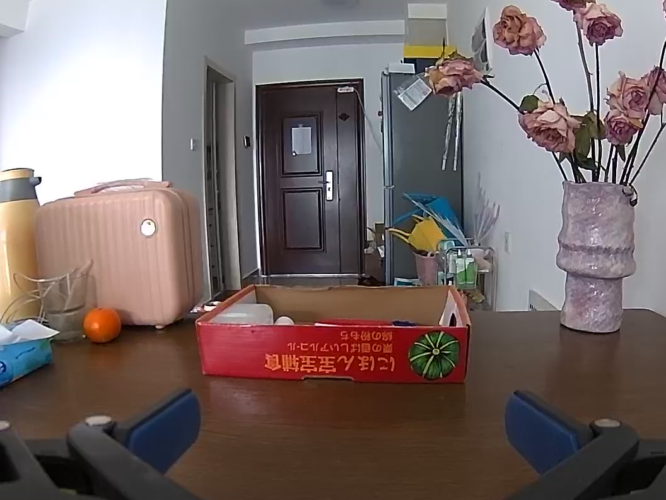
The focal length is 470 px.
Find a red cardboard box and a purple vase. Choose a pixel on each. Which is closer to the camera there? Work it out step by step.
Red cardboard box: at (364, 349), depth ≈ 53.0 cm
Purple vase: at (596, 235), depth ≈ 65.0 cm
Comparison: 53.0 < 65.0
Closer to the camera: red cardboard box
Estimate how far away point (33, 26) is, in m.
2.617
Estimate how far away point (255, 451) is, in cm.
39.5
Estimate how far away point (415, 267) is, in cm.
322.6
